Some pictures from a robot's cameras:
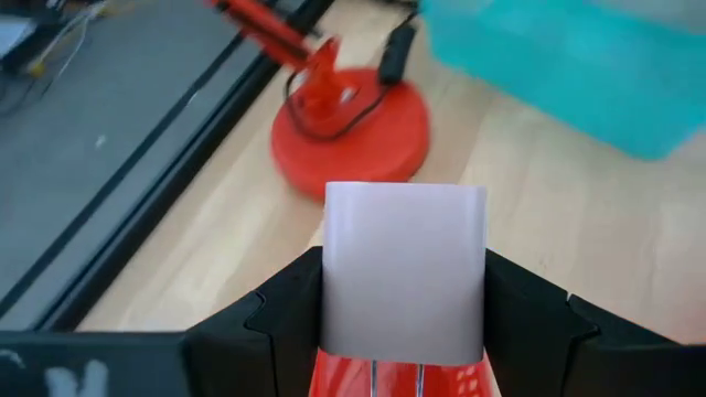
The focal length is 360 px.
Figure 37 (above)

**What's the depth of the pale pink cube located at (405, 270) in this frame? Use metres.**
0.082 metres.

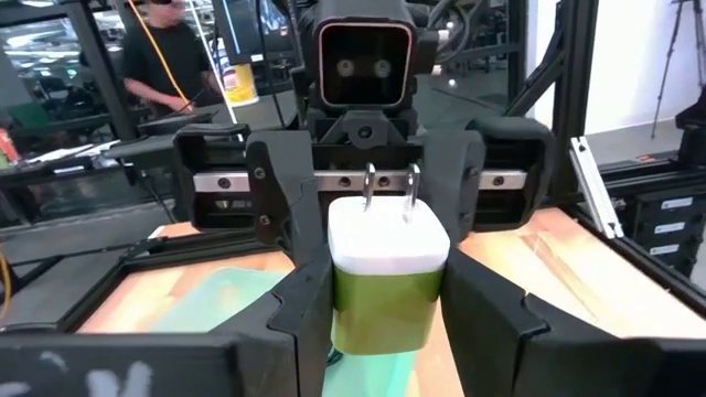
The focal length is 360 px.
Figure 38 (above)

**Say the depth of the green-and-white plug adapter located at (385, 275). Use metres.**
0.093 metres.

